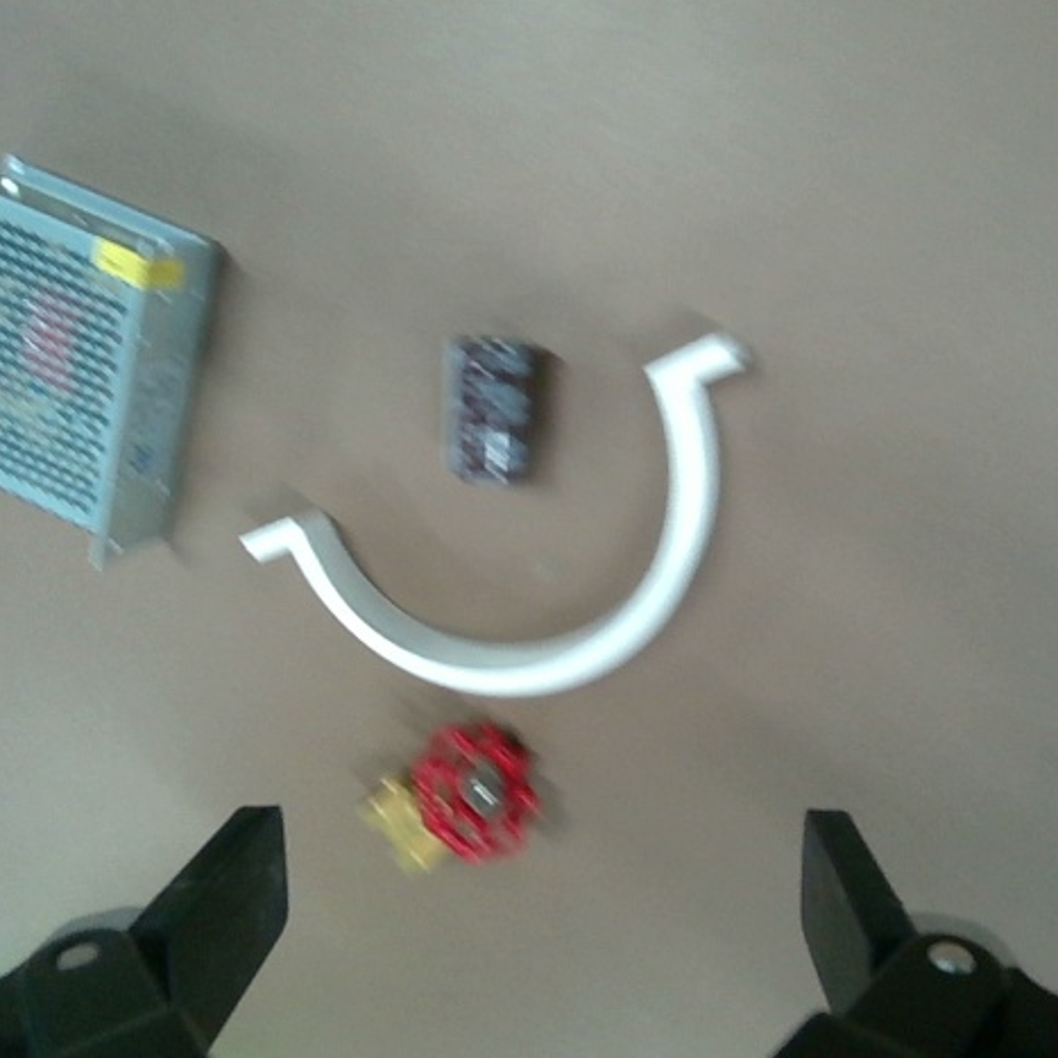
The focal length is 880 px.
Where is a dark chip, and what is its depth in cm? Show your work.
Position in the image: (497, 408)
Opposite edges: (496, 336), (496, 483)
Apparent span = 483 − 336 = 147 px
Physical span ≈ 4.9 cm
Depth = focal length × physical span ÷ apparent span = 880 × 4.9 ÷ 147 = 29.3 cm
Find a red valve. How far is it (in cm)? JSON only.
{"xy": [474, 789], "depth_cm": 33.0}
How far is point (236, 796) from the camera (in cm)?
40.6
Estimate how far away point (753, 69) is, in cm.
26.9
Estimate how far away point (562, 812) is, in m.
0.362
